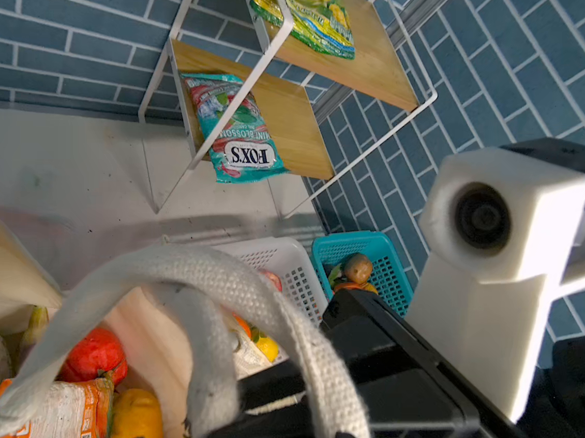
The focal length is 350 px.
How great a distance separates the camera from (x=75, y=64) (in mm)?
503

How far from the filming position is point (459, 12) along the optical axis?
28.66 inches

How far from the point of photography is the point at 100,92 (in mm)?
566

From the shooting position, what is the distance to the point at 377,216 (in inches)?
33.39

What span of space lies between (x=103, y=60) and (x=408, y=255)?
26.87 inches

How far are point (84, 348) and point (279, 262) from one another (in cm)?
34.4

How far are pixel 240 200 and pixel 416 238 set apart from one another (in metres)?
0.38

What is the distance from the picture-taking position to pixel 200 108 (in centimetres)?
47.2

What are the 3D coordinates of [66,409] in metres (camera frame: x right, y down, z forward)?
(-0.201, 0.159, 0.271)

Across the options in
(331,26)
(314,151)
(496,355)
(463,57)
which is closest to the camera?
(496,355)

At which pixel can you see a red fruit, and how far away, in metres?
(95, 357), 0.327 metres

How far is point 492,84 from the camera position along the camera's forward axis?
2.276ft

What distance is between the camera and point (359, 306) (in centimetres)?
15.6

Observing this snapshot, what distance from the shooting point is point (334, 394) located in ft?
0.31

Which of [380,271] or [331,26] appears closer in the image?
[331,26]

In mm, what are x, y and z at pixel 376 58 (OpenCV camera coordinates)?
(112, -207, 532)

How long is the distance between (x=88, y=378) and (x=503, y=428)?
35.6 centimetres

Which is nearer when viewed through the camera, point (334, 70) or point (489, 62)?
point (334, 70)
